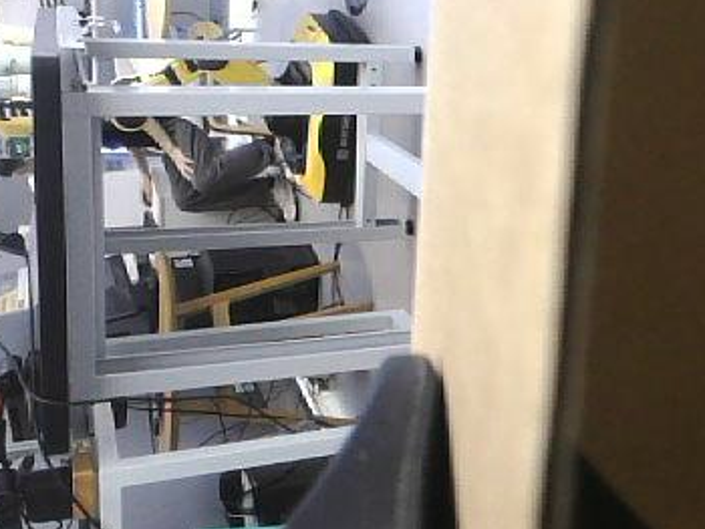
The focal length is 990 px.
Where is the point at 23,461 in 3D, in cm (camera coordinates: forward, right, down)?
(237.5, -72.6, 43.2)

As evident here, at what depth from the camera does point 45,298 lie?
81.09 inches

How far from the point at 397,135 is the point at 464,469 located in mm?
3041

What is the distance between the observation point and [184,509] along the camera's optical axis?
2432 mm

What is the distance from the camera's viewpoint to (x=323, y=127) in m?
3.540

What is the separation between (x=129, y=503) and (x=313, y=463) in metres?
0.415

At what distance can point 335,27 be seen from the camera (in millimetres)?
3520

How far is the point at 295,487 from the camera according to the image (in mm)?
2426

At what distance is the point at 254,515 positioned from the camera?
7.789ft

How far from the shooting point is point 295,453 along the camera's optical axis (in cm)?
222.9

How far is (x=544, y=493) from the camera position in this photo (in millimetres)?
85

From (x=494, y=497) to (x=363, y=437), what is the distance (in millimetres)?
15

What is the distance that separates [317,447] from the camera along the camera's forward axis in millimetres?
2243

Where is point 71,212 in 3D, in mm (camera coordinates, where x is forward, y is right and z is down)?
(2065, -558, -109)

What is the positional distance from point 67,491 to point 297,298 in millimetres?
1767

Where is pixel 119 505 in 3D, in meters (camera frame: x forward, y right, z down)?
(2.175, -0.471, 0.490)
